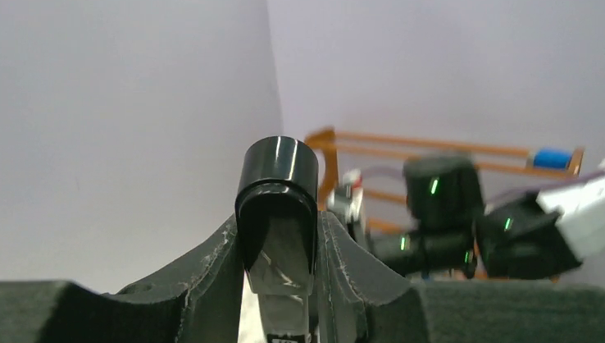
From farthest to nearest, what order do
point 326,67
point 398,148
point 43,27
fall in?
point 326,67
point 398,148
point 43,27

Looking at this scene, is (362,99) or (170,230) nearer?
(170,230)

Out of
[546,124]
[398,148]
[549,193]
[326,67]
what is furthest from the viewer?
[326,67]

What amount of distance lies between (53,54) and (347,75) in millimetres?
571

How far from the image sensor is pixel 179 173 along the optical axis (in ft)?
2.403

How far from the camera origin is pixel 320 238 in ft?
0.368

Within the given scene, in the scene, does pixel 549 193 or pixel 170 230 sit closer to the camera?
pixel 549 193

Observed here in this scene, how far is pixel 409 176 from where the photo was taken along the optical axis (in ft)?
1.157

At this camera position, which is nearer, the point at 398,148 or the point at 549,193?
the point at 549,193

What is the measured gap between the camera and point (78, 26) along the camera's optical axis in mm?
550

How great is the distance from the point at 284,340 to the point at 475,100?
2.197 feet

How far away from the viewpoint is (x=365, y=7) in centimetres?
75.9

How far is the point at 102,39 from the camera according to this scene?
580mm

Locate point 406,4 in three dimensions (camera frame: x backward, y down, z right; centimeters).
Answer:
(-70.8, -33.2, 20.7)

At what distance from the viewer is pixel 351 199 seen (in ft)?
1.459

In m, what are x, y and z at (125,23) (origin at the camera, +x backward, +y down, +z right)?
(-0.606, -0.254, -0.305)

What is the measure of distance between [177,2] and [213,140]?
0.282 metres

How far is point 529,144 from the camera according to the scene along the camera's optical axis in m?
0.657

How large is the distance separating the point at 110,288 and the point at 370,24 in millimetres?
739

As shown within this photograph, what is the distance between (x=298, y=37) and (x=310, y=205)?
826 millimetres

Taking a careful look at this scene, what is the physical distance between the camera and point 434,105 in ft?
2.422

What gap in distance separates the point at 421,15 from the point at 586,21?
0.264 metres

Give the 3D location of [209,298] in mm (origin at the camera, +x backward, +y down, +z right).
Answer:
(-74, 26, -19)
